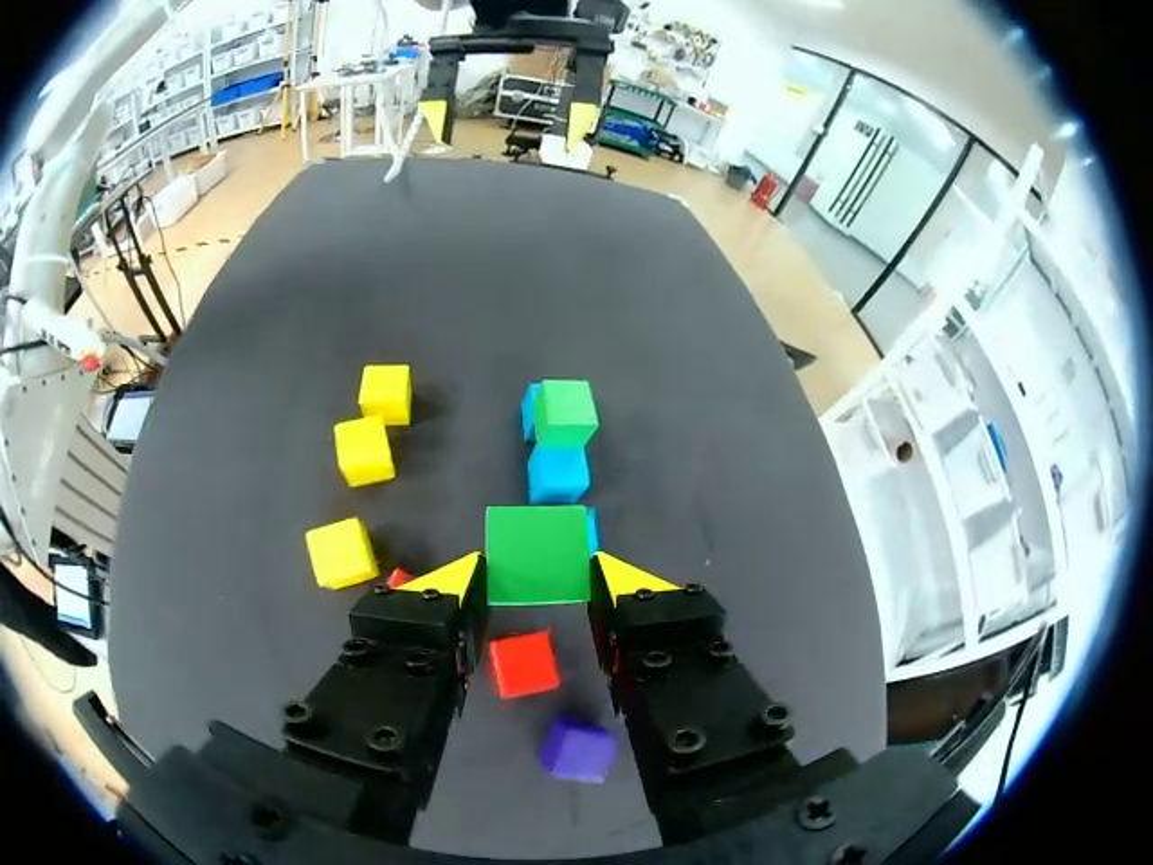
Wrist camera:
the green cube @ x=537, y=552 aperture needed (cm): 3.3
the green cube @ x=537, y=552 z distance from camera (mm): 109
